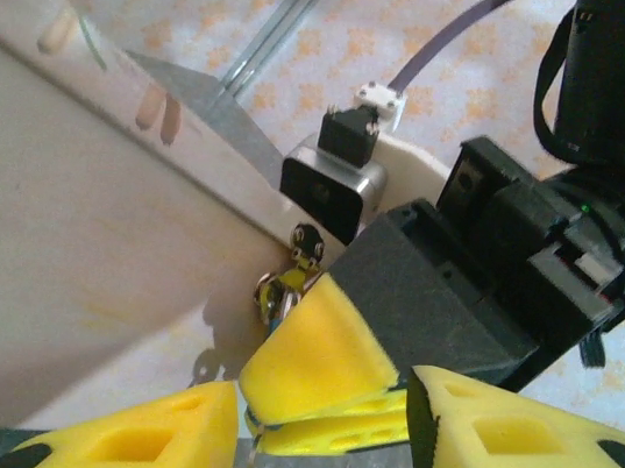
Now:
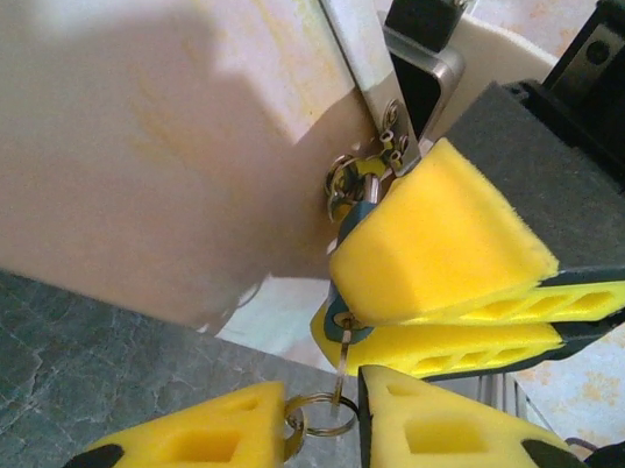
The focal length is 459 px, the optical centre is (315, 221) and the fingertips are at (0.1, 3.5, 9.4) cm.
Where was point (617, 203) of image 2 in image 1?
[462, 315]
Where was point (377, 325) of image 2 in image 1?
[276, 423]
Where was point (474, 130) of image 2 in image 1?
[353, 263]
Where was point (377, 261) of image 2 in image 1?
[271, 376]
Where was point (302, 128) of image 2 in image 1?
[220, 270]
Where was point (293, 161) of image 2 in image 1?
[220, 292]
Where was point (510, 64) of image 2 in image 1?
[420, 176]
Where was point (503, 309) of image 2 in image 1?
[377, 404]
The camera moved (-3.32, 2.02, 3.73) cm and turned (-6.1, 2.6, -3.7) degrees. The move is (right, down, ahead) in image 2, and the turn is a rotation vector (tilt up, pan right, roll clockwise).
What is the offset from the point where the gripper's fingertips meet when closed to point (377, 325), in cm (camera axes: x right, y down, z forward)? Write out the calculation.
In image 1: (276, 423)
Lens distortion: small
Without the rotation = (276, 423) rotated by (6.1, -2.6, 3.7) degrees = (246, 365)
Disparity in x = 246 − 377 = -131 px
Pixels from centre = 246 − 315 = -69 px
Depth = (focal length × move right − pixels from centre × move ahead) ÷ disparity = (459 × (-3.32) − (-69) × 3.73) ÷ (-131) = (-1523.88 − (-257.37)) ÷ (-131) = -1266.51 ÷ (-131) = 9.7 cm
Right of the camera = (x − centre x) × depth ÷ focal length = (377 − 315) × 9.7 ÷ 459 = 1.3 cm
Down from the camera = (y − centre y) × depth ÷ focal length = (325 − 221) × 9.7 ÷ 459 = 2.2 cm
From the fingertips = (right, down, depth) − fingertips = (1.3, 2.2, 9.7) − (0.1, 3.5, 9.4) = (1.2, -1.3, 0.3) cm
Between the fingers? maybe
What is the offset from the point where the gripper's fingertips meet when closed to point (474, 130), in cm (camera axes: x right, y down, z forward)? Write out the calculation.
In image 1: (353, 263)
Lens distortion: small
Without the rotation = (353, 263) rotated by (6.1, -2.6, 3.7) degrees = (331, 216)
Disparity in x = 331 − 474 = -143 px
Pixels from centre = 331 − 315 = 16 px
Depth = (focal length × move right − pixels from centre × move ahead) ÷ disparity = (459 × (-3.32) − 16 × 3.73) ÷ (-143) = (-1523.88 − 59.68) ÷ (-143) = -1583.56 ÷ (-143) = 11.1 cm
Right of the camera = (x − centre x) × depth ÷ focal length = (474 − 315) × 11.1 ÷ 459 = 3.8 cm
Down from the camera = (y − centre y) × depth ÷ focal length = (130 − 221) × 11.1 ÷ 459 = -2.2 cm
From the fingertips = (right, down, depth) − fingertips = (3.8, -2.2, 11.1) − (0.1, 3.5, 9.4) = (3.7, -5.7, 1.7) cm
Between the fingers? no
